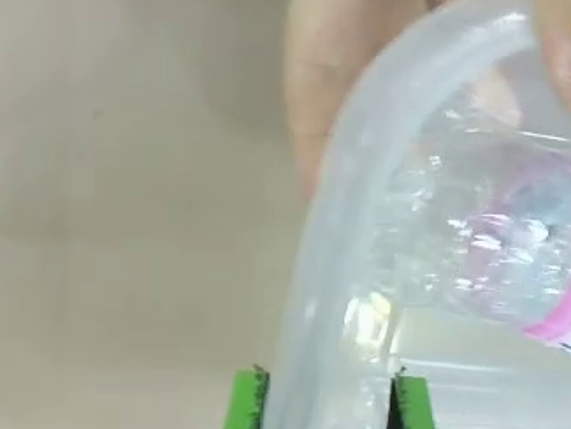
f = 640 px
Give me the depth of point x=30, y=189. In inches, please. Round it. around 13 in
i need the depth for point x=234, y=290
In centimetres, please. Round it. around 36 cm
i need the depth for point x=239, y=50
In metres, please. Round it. around 0.32 m
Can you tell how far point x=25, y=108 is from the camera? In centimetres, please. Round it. around 32 cm
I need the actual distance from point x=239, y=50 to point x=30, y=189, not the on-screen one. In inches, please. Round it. around 5 in
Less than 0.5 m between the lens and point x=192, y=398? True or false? true
